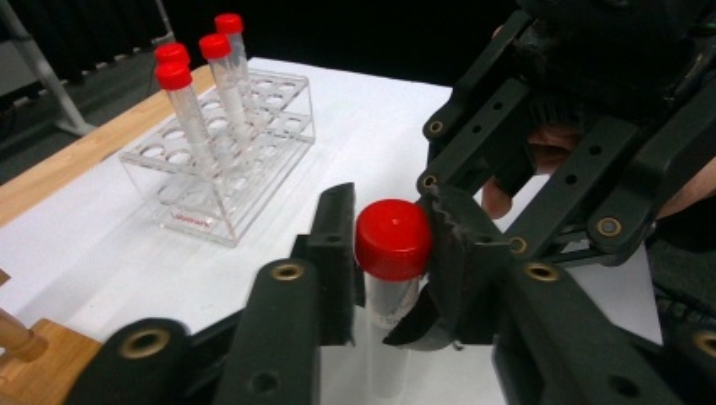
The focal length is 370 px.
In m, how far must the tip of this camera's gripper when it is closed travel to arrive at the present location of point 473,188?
0.04

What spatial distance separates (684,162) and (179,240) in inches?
12.25

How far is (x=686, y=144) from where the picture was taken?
3.49 inches

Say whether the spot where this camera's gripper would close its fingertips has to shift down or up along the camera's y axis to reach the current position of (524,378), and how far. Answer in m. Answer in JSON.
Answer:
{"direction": "down", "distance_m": 0.024}

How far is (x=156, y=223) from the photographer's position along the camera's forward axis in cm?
31.5

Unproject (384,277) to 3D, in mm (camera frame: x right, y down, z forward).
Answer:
(6, 17, 86)

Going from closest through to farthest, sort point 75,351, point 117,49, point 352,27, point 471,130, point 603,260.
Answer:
point 603,260
point 471,130
point 75,351
point 352,27
point 117,49

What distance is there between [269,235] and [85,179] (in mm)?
212

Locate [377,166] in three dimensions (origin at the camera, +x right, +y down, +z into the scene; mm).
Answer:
(19, -36, 361)

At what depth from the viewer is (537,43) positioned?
121mm

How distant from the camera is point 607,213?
0.10 m

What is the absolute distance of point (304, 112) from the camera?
43.3 centimetres

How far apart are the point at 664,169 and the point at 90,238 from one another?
1.213 feet

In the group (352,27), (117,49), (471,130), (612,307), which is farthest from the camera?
(117,49)

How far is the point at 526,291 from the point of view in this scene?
0.06 metres

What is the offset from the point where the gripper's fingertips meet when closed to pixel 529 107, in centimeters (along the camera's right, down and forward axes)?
(5.1, -4.1, 1.6)

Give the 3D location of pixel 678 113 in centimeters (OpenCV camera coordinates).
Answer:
(8.2, -2.3, 9.3)

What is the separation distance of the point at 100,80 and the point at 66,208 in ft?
6.70

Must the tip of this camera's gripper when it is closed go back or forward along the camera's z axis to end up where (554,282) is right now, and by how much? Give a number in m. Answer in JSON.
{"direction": "back", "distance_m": 0.048}

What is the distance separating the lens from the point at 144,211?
326mm

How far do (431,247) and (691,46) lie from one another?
8.8cm

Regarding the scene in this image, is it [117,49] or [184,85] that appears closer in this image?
[184,85]

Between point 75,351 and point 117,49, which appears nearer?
point 75,351

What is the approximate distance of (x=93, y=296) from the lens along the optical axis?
0.864ft

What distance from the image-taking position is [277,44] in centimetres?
125.6
